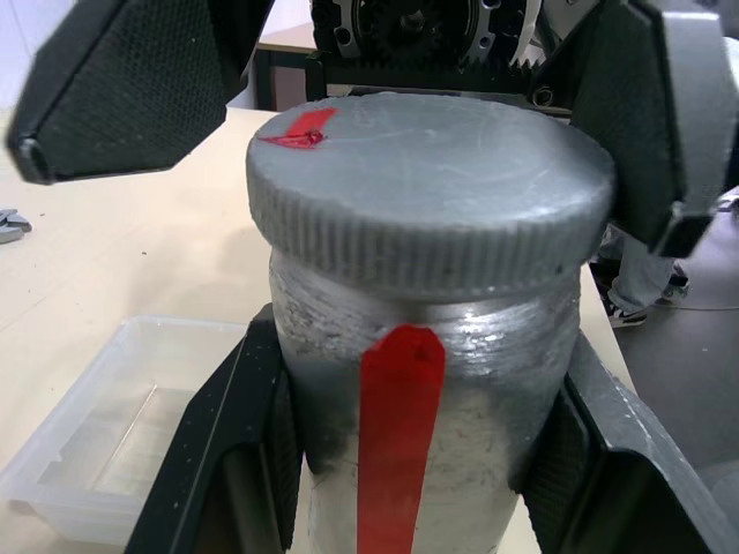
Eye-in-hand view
Query: Does pixel (437,100) lie beyond 6 inches of the camera?
a. Yes
b. No
Result: b. No
Query: I need the actual distance from the grey lid located at (427,173) to pixel (487,450), not the on-screen one.
a. 1.5 inches
b. 2.5 inches
Result: a. 1.5 inches
Query: Depth ordering question: pixel (77,281) in front of the jar located at (473,394) relative to the camera?
a. Yes
b. No
Result: b. No
Query: distance pixel (165,286) and the jar located at (473,394)
a. 13.1 inches
b. 28.3 inches
Result: a. 13.1 inches
Query: what is distance of pixel (57,309) to the camera
a. 7.3 inches
b. 12.5 inches
Result: b. 12.5 inches
Query: How far back from the lens is the grey lid located at (427,173)?
a. 3.5 inches
b. 2.2 inches
Result: b. 2.2 inches
Query: Is the camera more than 1 inch away from pixel (325,433)?
a. No
b. Yes
Result: b. Yes
